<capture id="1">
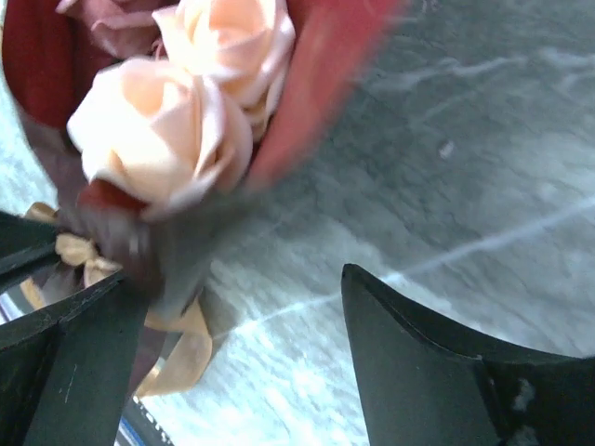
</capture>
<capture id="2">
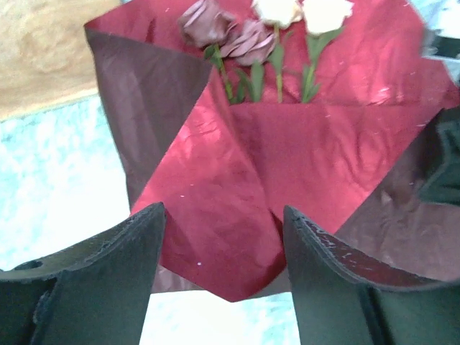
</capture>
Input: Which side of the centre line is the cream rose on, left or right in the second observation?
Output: right
